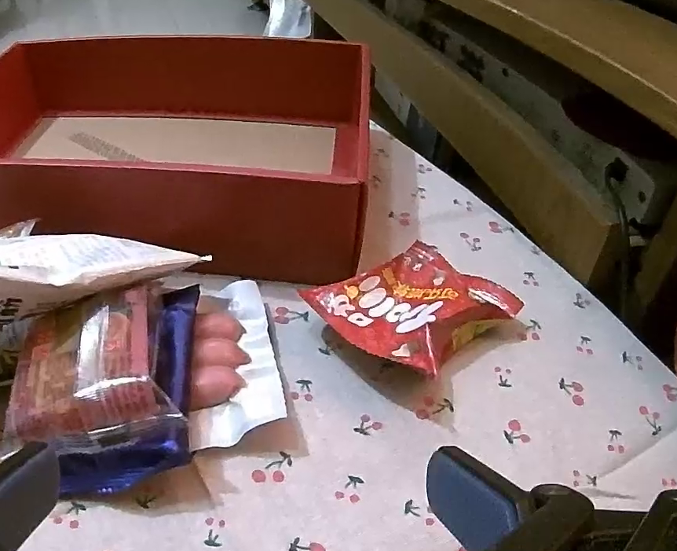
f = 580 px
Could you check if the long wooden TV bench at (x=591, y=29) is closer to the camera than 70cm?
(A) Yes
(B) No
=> (A)
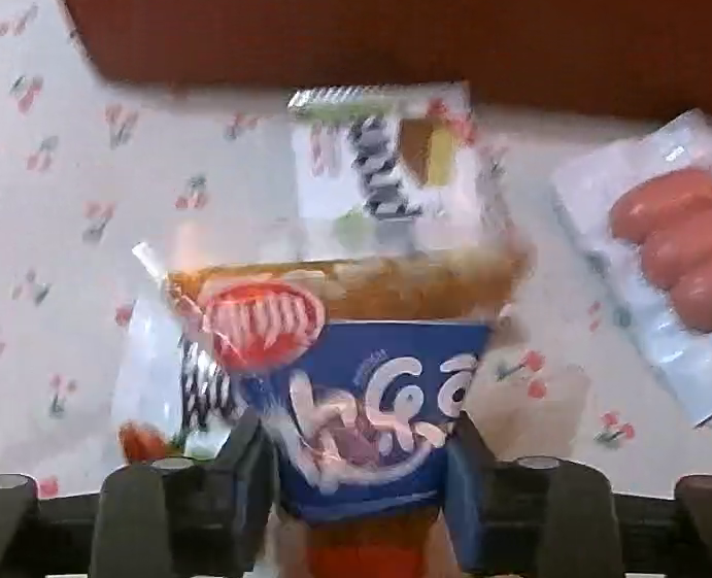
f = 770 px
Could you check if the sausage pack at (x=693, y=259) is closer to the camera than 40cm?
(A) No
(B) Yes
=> (B)
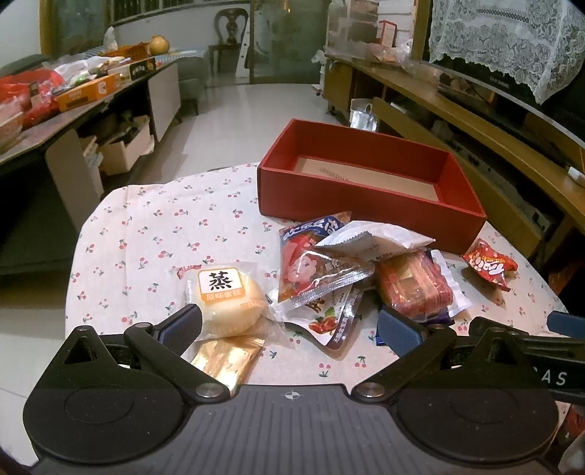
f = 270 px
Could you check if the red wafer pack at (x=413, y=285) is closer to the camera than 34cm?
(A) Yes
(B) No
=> (A)
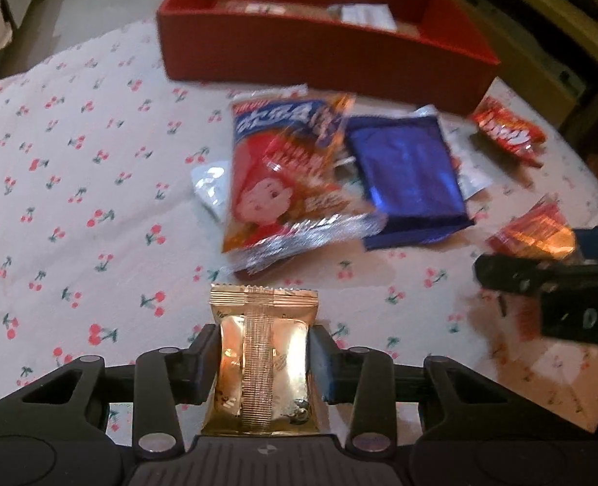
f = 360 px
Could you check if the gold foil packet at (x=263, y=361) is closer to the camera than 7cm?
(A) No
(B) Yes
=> (A)
